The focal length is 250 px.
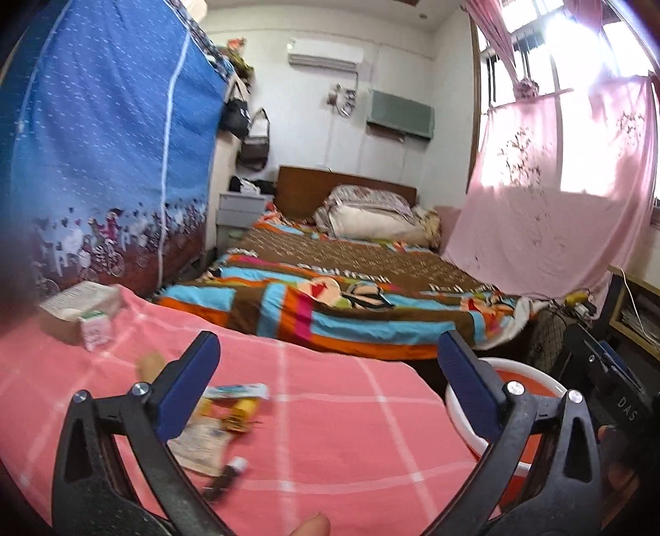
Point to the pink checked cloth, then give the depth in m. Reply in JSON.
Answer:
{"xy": [330, 412], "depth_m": 0.211}

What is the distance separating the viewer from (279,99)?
7.286 ft

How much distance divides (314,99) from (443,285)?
7.345 ft

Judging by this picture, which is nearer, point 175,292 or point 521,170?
point 175,292

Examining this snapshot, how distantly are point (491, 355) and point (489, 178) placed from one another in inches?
51.06

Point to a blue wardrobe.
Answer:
(103, 165)

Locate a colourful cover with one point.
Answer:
(351,289)

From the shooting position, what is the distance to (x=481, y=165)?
1.473 m

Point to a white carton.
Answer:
(97,330)

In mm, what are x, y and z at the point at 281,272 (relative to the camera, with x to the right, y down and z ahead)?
(-152, 33, 871)

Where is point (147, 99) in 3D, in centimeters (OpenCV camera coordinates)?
(-72.3, -66.7, 67.7)

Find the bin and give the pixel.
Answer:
(533, 386)

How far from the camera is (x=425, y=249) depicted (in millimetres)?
1923

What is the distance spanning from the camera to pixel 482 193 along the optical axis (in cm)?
145.5

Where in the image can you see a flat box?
[78,303]

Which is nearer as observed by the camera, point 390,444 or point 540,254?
point 390,444

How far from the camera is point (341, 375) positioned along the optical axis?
0.274 meters

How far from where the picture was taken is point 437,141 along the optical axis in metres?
2.188

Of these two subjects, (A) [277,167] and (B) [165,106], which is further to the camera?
(A) [277,167]

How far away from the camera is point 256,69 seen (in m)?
2.092

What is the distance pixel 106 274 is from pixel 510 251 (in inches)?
75.20

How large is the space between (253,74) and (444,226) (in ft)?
8.136

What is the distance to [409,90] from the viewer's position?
2241 mm
